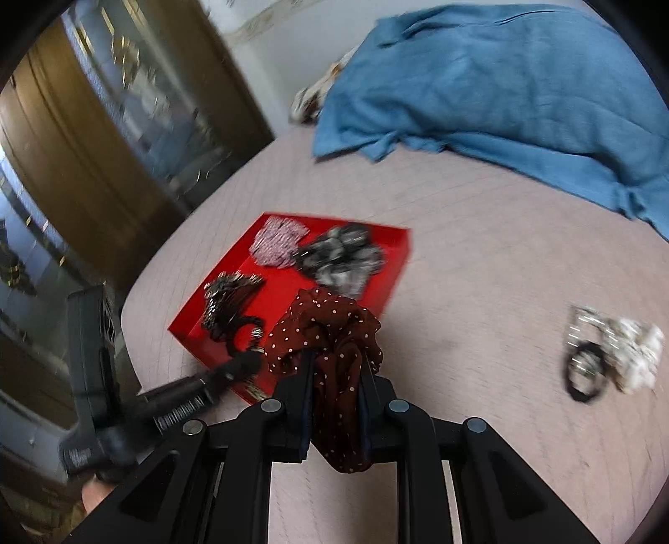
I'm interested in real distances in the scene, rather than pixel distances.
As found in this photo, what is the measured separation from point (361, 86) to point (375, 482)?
2.291 ft

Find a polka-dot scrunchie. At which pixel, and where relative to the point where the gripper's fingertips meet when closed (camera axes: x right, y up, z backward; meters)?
[330, 329], offset (-0.001, 0.015, 0.000)

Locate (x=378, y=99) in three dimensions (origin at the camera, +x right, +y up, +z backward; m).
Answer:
(0.102, 0.401, -0.435)

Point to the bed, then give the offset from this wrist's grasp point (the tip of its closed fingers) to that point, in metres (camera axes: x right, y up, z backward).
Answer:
[480, 271], offset (0.165, 0.054, -0.120)

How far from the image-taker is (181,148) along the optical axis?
2.647 feet

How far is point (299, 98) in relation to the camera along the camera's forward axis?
70.4 centimetres

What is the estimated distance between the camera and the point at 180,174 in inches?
33.36

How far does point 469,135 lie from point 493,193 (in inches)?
6.54

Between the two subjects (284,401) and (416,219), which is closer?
(284,401)

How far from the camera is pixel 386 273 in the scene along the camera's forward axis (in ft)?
0.80

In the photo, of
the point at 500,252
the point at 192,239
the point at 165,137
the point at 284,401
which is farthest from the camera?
the point at 165,137

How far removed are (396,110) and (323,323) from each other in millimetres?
508

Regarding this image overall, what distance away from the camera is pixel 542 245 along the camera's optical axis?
0.23 meters

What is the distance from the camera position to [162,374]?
0.996 feet

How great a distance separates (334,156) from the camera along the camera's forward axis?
1.735ft

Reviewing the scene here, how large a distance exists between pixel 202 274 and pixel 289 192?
0.23 m

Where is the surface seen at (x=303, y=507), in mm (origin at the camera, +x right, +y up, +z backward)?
(-23, -191, -160)

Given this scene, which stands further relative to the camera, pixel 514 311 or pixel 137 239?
pixel 137 239

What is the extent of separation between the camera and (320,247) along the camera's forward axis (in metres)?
0.28
